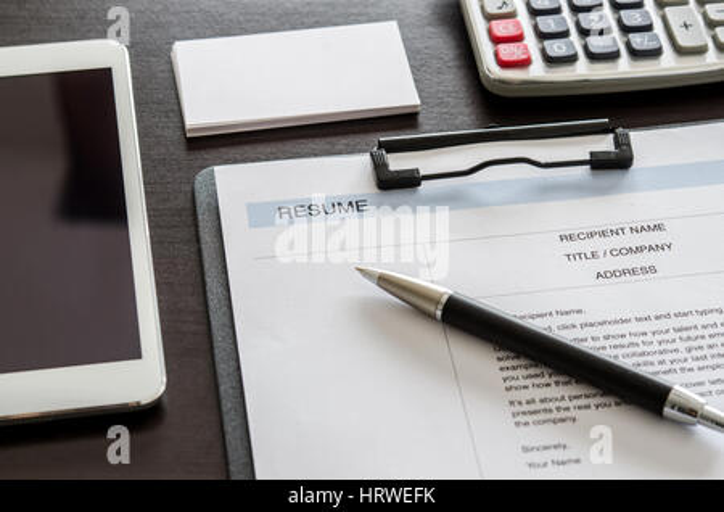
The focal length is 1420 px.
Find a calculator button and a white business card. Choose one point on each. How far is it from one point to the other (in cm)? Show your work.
Calculator button: pixel (686, 29), depth ~ 53.2 cm
White business card: pixel (292, 79), depth ~ 53.2 cm
Difference across the image ~ 14.9 cm
Depth difference = 53.2 - 53.2 = 0.0 cm
Distance = sqrt(difference across the image**2 + depth difference**2) = sqrt(14.9**2 + 0.0**2) = 14.9 cm
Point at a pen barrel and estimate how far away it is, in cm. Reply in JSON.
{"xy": [557, 353], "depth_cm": 46.2}
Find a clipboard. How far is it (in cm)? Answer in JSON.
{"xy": [224, 308], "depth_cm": 47.7}
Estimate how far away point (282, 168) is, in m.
0.51
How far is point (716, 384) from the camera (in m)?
0.46
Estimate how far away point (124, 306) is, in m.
0.46
